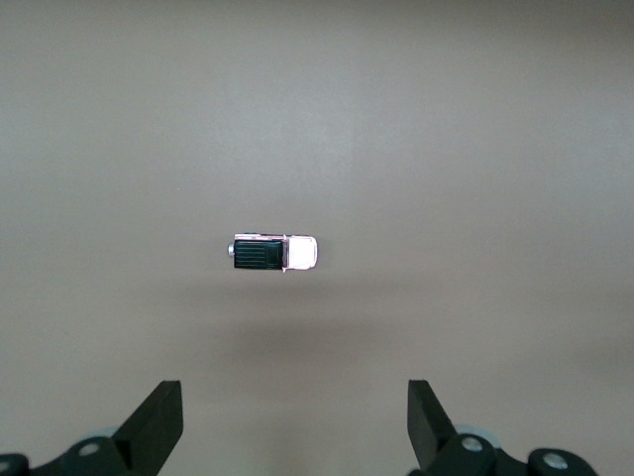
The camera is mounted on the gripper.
Query: I want to know how far the spot at pixel [395, 123] is from the camera. I need it in cm. Roughly is fine.
Result: Its depth is about 59 cm.
Query: Depth estimate for the pink jeep toy seen at [274, 253], please. I need it in cm. Roughly is fine.
Result: The camera is 57 cm from the pink jeep toy seen at [274, 253].
Query: Can you tell how far the spot at pixel [447, 401] is from the camera in cm? Roughly is fine.
Result: 65 cm from the camera.
Query: Range to the spot at pixel [586, 262] in cm? Roughly is fine.
Result: 63 cm, roughly.
Query: what depth is the spot at pixel [601, 292] at
I need it in cm. Roughly is fine.
Result: It's roughly 64 cm from the lens.
Query: Straight-line distance, the spot at pixel [203, 432] to the pink jeep toy seen at [274, 253] in cm? Roughly is fine.
Result: It's about 34 cm.
Query: I'd like the distance from the camera to the spot at pixel [203, 432]. I need it in cm. Roughly is fine.
Result: The camera is 64 cm from the spot at pixel [203, 432].
